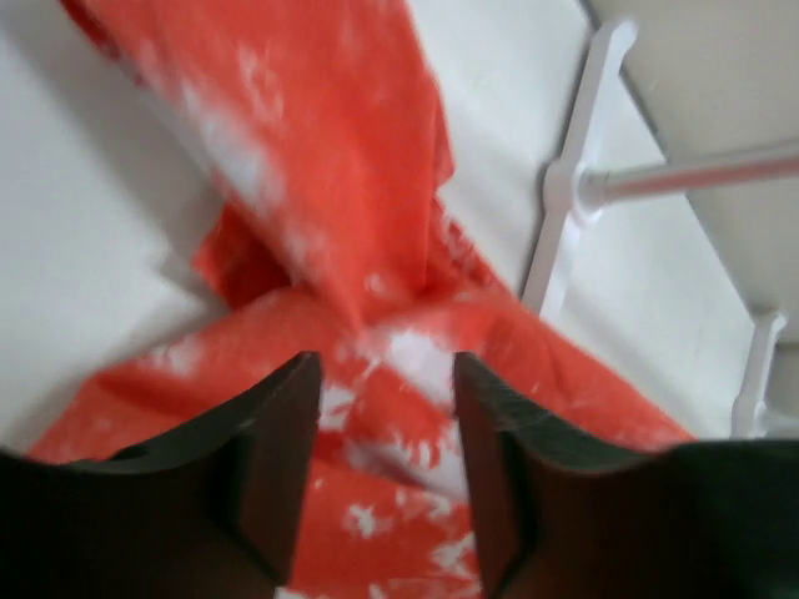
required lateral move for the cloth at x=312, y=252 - left
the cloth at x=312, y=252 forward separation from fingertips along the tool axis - 7.0 centimetres
